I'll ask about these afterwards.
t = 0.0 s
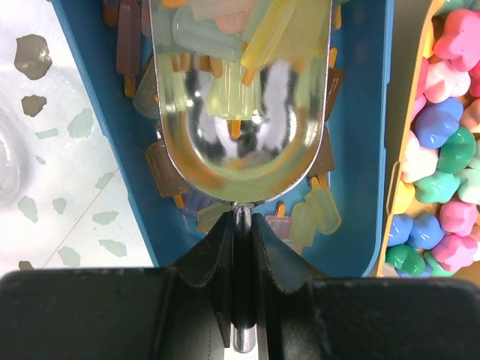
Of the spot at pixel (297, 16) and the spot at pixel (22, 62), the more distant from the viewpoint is the spot at pixel (22, 62).
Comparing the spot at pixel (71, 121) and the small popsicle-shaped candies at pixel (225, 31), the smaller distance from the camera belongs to the small popsicle-shaped candies at pixel (225, 31).
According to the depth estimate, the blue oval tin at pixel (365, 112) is 12cm from the camera.
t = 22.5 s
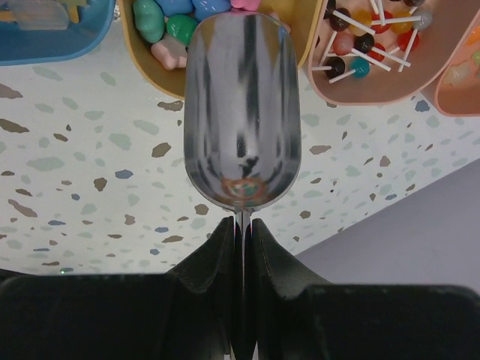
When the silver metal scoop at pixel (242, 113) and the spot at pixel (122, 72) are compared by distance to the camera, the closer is the silver metal scoop at pixel (242, 113).
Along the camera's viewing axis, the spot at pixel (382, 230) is 44cm out.
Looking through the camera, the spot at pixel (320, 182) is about 34cm away.
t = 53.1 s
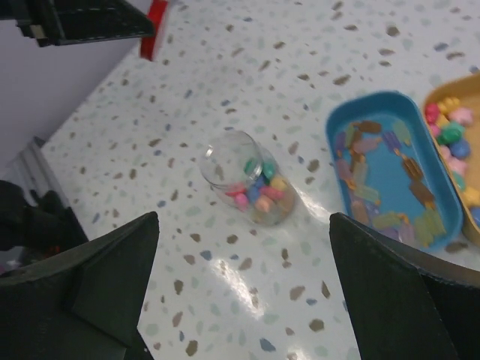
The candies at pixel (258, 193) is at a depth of 35cm.
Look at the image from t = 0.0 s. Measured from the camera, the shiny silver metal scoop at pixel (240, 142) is 12cm away.
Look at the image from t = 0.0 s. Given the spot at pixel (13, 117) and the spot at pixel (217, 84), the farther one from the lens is the spot at pixel (13, 117).
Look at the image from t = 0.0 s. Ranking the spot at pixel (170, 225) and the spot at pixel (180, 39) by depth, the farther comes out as the spot at pixel (170, 225).
